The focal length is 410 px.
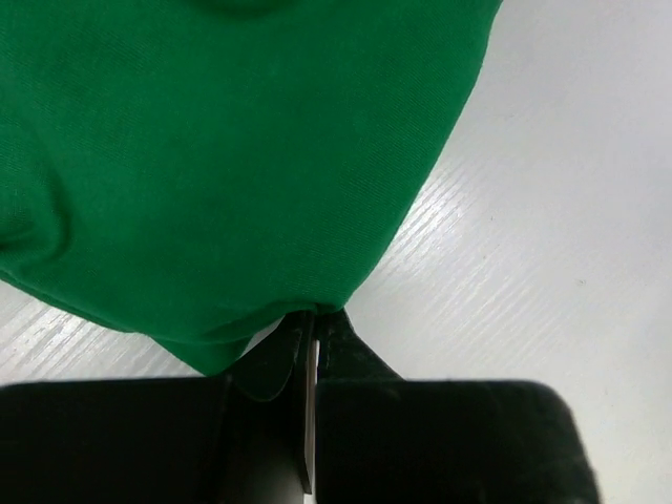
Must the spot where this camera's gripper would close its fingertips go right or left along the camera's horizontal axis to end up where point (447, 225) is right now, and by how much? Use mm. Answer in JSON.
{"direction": "right", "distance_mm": 49}

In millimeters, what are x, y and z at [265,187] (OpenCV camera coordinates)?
(-24, -23, 135)

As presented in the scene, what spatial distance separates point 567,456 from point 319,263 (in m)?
0.115

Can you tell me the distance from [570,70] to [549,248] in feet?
0.239

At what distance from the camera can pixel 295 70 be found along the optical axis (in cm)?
13.0

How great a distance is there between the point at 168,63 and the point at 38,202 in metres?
0.057

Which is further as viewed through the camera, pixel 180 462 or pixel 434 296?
pixel 434 296

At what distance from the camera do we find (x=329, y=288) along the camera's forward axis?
0.469 ft

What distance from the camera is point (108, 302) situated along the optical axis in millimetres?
131

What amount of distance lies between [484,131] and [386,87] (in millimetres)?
47

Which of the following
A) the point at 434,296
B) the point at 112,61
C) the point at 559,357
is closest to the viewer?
the point at 112,61

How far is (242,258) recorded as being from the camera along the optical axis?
137mm

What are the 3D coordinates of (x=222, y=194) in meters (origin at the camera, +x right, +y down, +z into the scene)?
(-0.038, -0.020, 0.133)

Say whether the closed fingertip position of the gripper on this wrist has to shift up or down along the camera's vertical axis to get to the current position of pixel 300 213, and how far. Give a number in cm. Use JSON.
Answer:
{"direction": "up", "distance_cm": 3.1}

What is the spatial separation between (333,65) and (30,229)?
0.346 ft

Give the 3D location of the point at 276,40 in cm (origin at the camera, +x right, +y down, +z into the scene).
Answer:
(-1.9, -6.8, 12.7)

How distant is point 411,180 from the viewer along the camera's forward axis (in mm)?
147

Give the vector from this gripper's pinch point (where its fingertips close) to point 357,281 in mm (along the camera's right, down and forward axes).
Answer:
(13, -7, 1)

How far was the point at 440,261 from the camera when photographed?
0.166 meters

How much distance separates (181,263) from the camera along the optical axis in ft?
0.439

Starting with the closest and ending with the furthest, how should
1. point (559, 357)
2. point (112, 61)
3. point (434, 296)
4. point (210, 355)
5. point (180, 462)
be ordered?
point (180, 462)
point (112, 61)
point (210, 355)
point (434, 296)
point (559, 357)

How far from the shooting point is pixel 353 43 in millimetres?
131

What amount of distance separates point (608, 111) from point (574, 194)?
37 mm

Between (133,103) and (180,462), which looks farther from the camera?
(133,103)

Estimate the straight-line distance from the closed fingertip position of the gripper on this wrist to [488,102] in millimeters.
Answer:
99

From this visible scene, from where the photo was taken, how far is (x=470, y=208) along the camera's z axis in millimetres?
164

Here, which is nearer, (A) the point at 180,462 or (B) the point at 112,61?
(A) the point at 180,462
